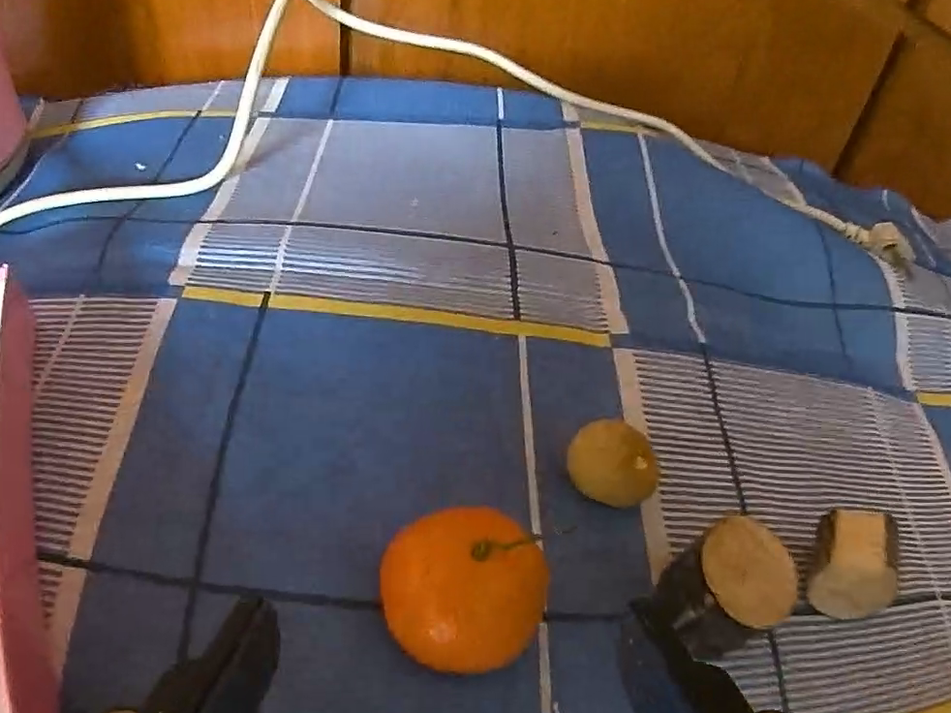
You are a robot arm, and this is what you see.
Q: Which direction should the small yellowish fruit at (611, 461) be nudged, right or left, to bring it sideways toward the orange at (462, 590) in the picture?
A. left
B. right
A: A. left
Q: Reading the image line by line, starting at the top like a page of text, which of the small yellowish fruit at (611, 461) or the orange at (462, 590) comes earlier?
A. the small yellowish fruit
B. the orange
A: A. the small yellowish fruit
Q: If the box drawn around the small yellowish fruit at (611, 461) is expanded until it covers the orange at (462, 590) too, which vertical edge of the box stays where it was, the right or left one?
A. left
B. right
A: B. right
